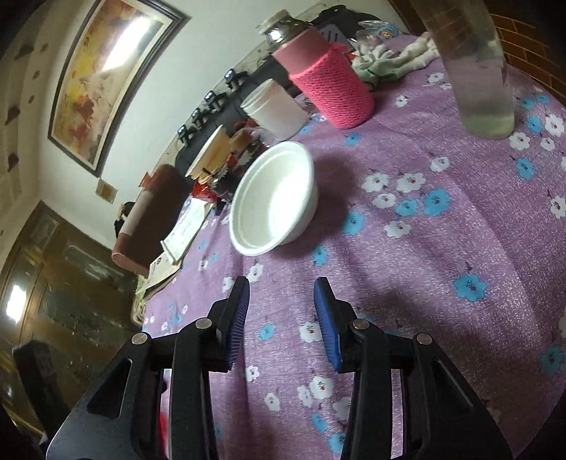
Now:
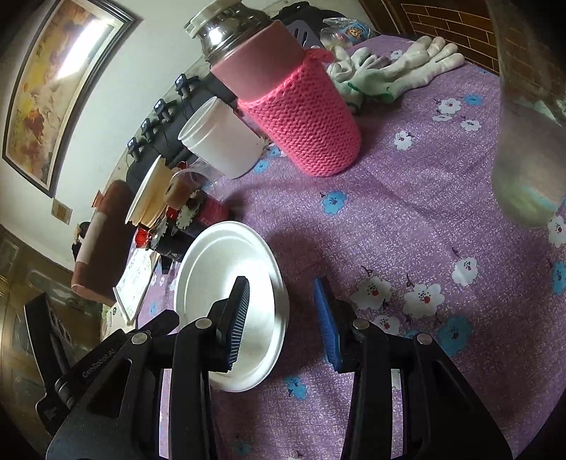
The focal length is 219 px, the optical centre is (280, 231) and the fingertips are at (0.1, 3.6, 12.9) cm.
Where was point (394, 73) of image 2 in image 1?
[400, 60]
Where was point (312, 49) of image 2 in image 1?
[334, 44]
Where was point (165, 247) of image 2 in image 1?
[222, 188]
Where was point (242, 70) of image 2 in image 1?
[291, 55]
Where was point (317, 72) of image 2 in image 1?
[337, 57]
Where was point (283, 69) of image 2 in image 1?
[316, 55]
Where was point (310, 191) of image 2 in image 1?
[338, 136]
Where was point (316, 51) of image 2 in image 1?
[336, 45]
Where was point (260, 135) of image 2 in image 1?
[305, 109]
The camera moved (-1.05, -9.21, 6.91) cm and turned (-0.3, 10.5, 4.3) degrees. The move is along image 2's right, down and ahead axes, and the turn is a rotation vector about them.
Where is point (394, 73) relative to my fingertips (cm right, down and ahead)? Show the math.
Same point in image 1: (400, 60)
Lens distortion: too large to triangulate
Depth by eye ≈ 17.6 cm
Right of the camera ≈ 13.1 cm
Down from the camera ≈ -18.2 cm
Offset = (right, down, depth) - fingertips = (13.1, -18.2, 17.6) - (0.1, 3.6, 12.9) = (13.0, -21.8, 4.7) cm
Is that point where the fingertips would close? no
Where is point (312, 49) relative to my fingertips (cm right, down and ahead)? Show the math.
Same point in image 1: (334, 44)
Lens distortion: too large to triangulate
Depth by eye ≈ 11.6 cm
Right of the camera ≈ 2.3 cm
Down from the camera ≈ -13.2 cm
Offset = (right, down, depth) - fingertips = (2.3, -13.2, 11.6) - (0.1, 3.6, 12.9) = (2.2, -16.8, -1.3) cm
Is that point where the fingertips would close? no
